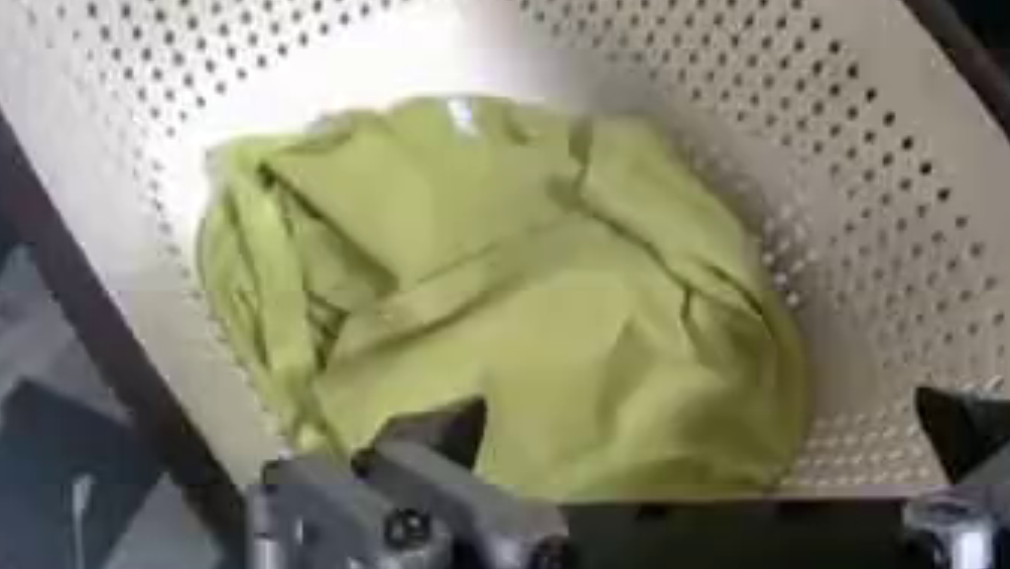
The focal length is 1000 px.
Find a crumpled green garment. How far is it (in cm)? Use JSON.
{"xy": [500, 295], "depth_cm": 45.7}
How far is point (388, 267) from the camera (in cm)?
46.3
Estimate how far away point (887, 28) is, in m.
0.41
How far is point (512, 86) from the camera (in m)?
0.54
